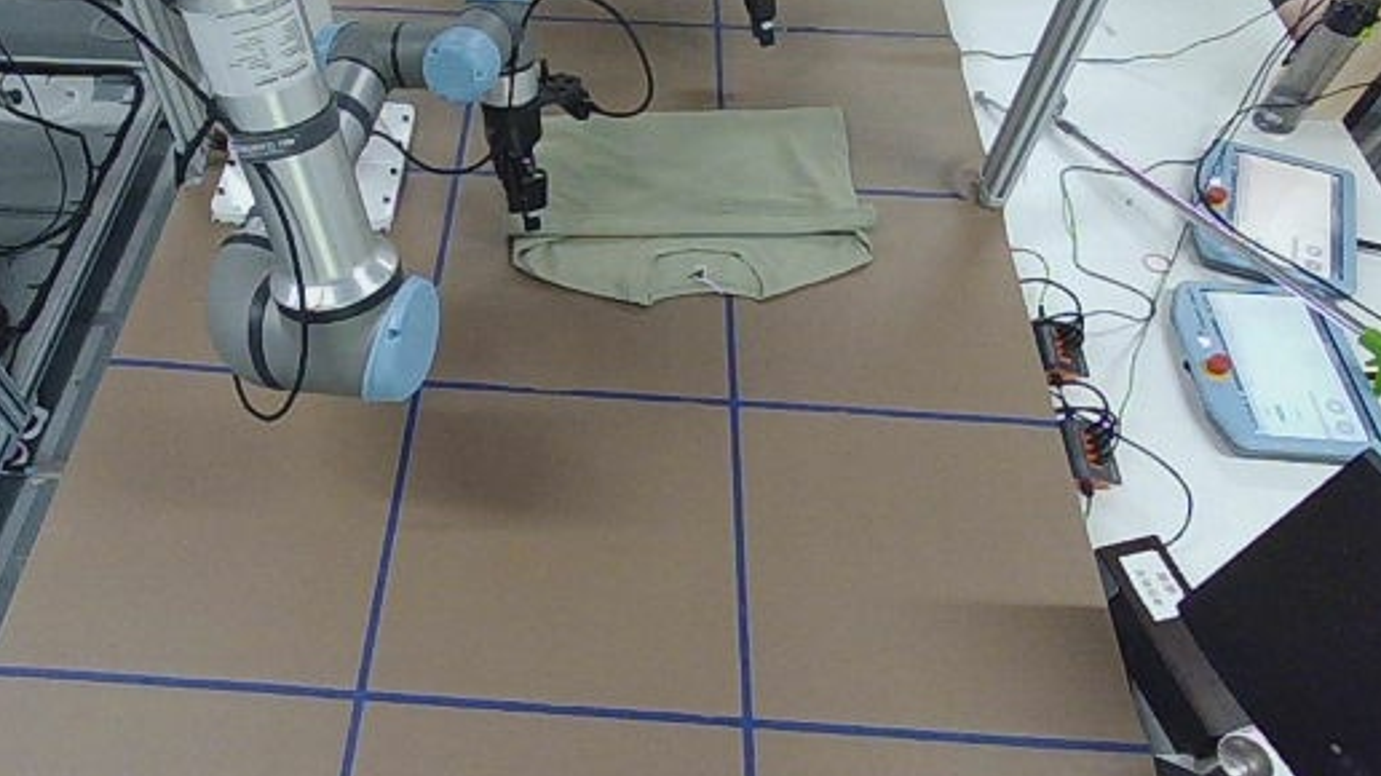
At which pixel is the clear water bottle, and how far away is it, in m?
(1318, 52), 1.640 m
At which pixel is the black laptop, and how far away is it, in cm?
(1310, 622), 86.1 cm
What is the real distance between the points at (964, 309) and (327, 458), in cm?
85.9
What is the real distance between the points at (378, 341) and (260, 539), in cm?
38.2
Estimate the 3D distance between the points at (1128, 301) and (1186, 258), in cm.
14.5
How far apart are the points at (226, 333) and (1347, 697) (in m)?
1.029
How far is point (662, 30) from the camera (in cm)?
169.3
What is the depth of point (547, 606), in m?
1.080
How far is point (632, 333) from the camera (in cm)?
130.1
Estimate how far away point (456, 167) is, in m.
1.474
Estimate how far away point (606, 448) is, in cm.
119.3
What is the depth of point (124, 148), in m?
2.587
